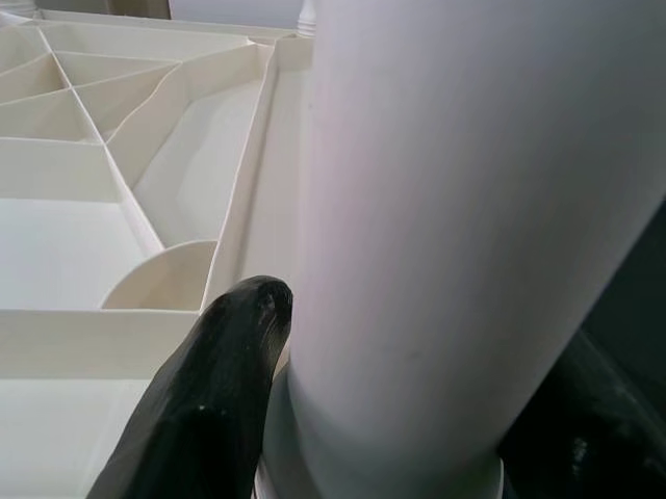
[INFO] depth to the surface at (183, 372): 6 centimeters
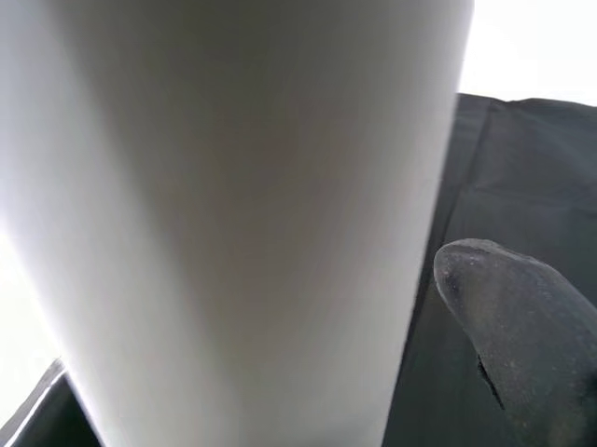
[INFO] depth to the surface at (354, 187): 5 centimeters
